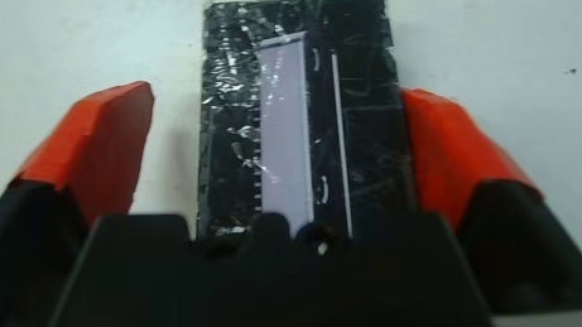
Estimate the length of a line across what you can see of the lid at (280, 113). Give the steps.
Physical span ≈ 5.7 cm
Edges: (201, 113), (402, 113)
Apparent span = 402 - 201 = 201 px
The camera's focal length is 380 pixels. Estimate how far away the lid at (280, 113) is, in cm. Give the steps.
Depth = focal length × physical span / apparent span = 380 × 5.7 / 201 = 10.8 cm
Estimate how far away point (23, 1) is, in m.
0.176
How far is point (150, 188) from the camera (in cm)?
13.9
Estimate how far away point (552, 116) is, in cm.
13.0
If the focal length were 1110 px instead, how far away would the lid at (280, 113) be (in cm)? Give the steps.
Depth = focal length × physical span / apparent span = 1110 × 5.7 / 201 = 31.5 cm
